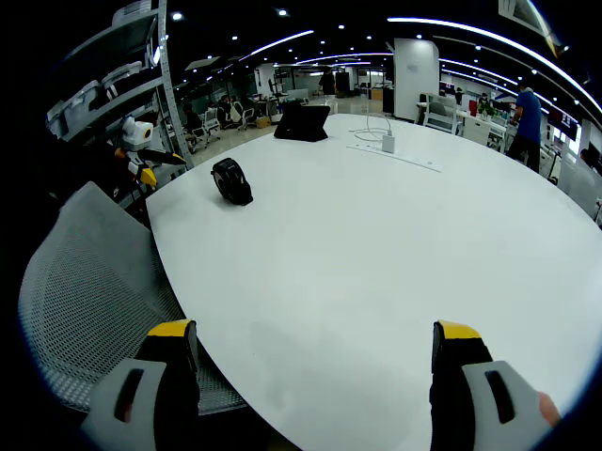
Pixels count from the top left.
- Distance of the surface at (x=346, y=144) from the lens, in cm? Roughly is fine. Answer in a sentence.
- Seen from the camera, the surface at (x=346, y=144) lies at a depth of 62 cm.
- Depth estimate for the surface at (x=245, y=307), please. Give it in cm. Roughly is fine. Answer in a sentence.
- In camera coordinates, the surface at (x=245, y=307) has a depth of 22 cm.
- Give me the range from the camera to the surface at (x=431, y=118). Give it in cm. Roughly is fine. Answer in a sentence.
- In camera coordinates, the surface at (x=431, y=118) has a depth of 217 cm.
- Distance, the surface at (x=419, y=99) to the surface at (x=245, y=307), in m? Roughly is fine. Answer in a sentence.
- distance from the surface at (x=419, y=99) to the surface at (x=245, y=307) is roughly 5.59 m
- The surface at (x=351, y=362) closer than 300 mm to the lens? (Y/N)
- Y
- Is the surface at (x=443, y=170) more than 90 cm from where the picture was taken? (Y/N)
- N
